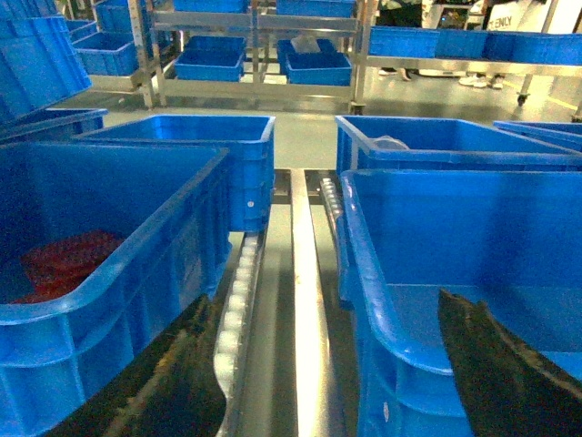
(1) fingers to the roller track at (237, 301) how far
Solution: 0.391 meters
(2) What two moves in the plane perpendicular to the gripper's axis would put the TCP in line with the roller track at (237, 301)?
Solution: left: 0.087 meters / down: 0.254 meters
